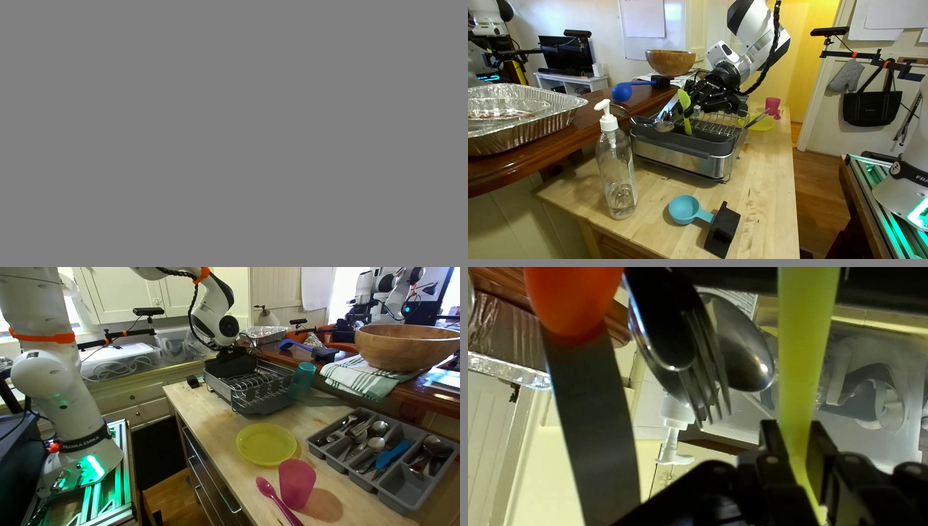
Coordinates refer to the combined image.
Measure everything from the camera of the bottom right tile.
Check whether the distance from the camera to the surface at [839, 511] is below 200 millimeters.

yes

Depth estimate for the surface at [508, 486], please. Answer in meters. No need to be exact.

0.59 meters

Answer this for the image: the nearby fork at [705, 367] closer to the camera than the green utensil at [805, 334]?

no

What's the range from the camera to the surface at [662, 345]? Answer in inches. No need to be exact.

6 inches

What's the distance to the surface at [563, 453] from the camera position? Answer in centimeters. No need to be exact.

67 centimeters

